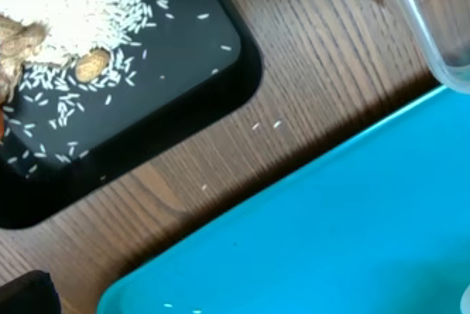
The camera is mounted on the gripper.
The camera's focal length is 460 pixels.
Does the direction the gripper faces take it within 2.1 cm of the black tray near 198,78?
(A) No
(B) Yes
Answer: A
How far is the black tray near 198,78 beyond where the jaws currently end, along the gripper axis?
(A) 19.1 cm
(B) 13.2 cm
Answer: A
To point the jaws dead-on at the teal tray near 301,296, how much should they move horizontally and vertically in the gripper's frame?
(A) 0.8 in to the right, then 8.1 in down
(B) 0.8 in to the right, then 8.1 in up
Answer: A
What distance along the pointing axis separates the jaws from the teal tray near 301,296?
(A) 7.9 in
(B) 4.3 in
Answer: A
